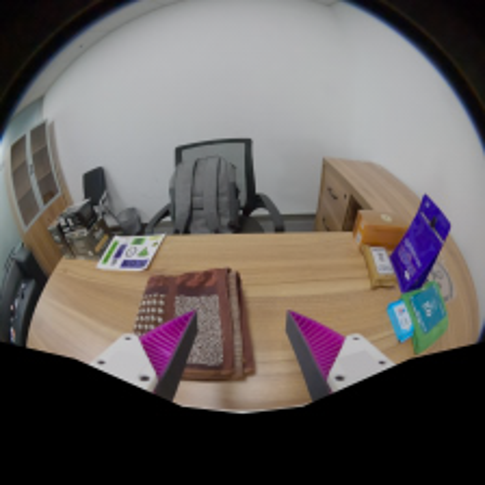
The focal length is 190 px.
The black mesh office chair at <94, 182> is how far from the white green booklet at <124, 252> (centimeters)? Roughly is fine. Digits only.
159
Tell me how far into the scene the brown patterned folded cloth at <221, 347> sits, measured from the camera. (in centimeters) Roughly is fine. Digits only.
24
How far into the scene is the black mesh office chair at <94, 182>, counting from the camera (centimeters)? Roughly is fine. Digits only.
137
